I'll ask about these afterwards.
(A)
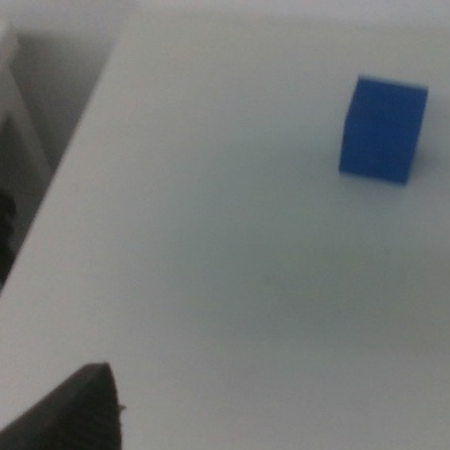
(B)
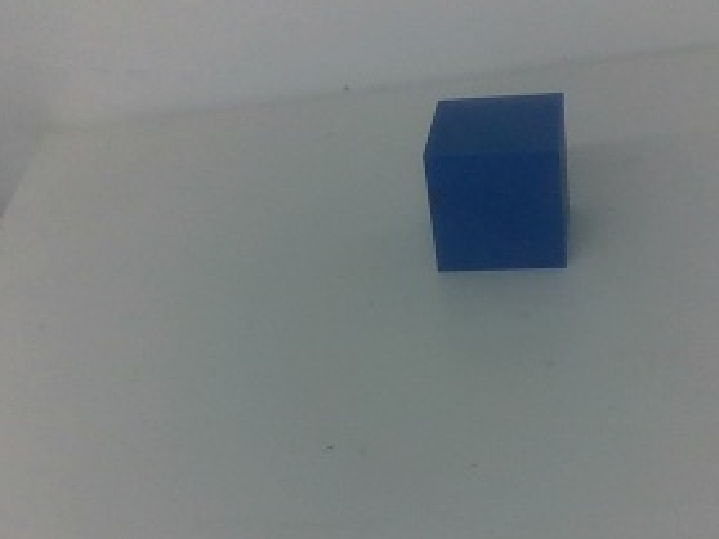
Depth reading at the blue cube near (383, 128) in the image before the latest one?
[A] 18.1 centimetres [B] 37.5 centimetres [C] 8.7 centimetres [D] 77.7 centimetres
B

